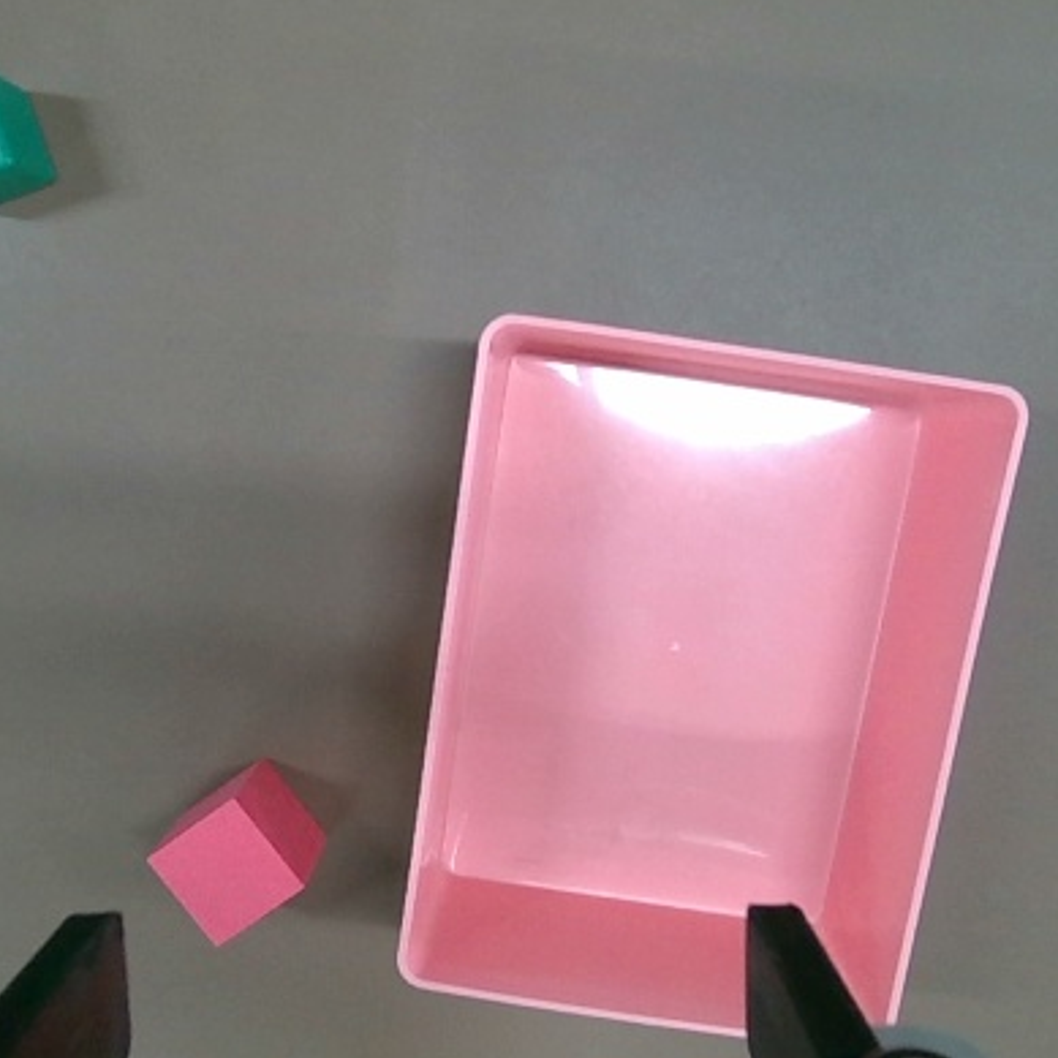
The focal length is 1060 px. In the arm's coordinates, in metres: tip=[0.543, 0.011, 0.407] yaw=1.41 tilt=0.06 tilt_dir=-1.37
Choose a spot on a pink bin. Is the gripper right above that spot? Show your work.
Pink bin: pixel (939, 675)
Where the gripper would land: (525, 548)
Gap right in the picture ≈ 0.198 m
Gap up in the picture ≈ -0.051 m
Picture right, in the arm's axes = (cos(yaw), sin(yaw)) = (cos(1.41), sin(1.41)) = (0.160, 0.987)
Picture up, in the arm's axes = (-sin(yaw), cos(yaw)) = (-0.987, 0.160)
Move = gap right · picture right + gap up · picture up = 0.198 · (0.160, 0.987) + (-0.051) · (-0.987, 0.160) = (0.082, 0.187) m
New position = tip + move = (0.543, 0.011) + (0.082, 0.187) = (0.625, 0.198) m
Distance to move = √(0.082² + 0.187²) = 0.204 m
Lined up (within 0.02 m)? 0.204 ≥ 0.02, so no
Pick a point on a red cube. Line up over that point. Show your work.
Red cube: pixel (237, 852)
Where the gripper would land: (525, 548)
Gap right in the picture ≈ -0.146 m
Gap up in the picture ≈ -0.148 m
Picture right, in the arm's axes = (cos(yaw), sin(yaw)) = (cos(1.41), sin(1.41)) = (0.160, 0.987)
Picture up, in the arm's axes = (-sin(yaw), cos(yaw)) = (-0.987, 0.160)
Move = gap right · picture right + gap up · picture up = -0.146 · (0.160, 0.987) + (-0.148) · (-0.987, 0.160) = (0.123, -0.168) m
New position = tip + move = (0.543, 0.011) + (0.123, -0.168) = (0.666, -0.157) m
Distance to move = √(0.123² + (-0.168)²) = 0.208 m
Already lined up (within 0.02 m)? 0.208 ≥ 0.02, so no
